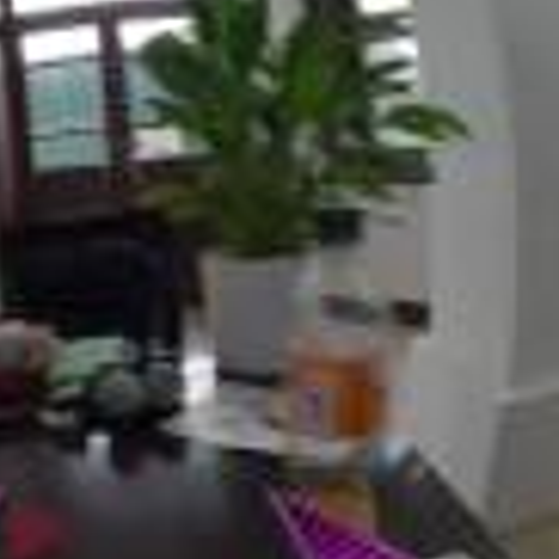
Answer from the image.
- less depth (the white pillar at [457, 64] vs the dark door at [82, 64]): The white pillar.
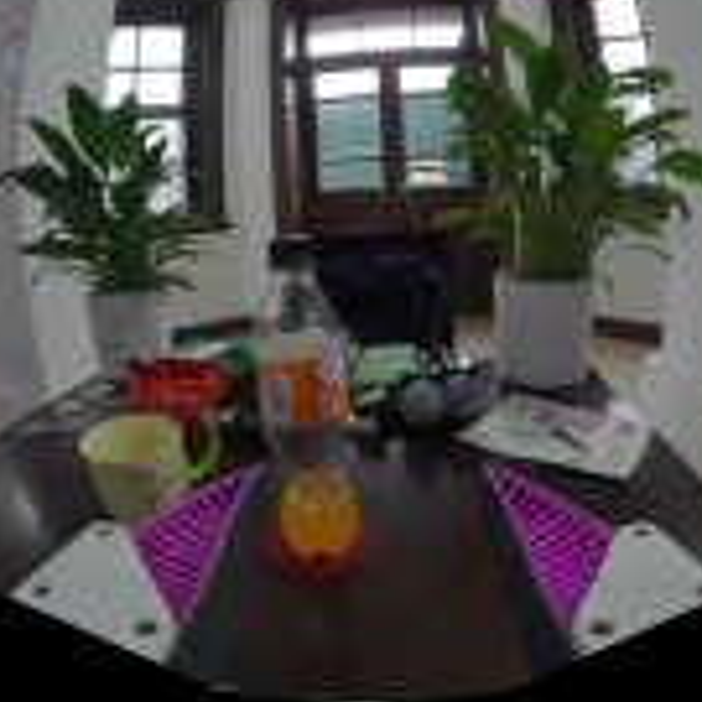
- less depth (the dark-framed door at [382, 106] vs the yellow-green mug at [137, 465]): The yellow-green mug.
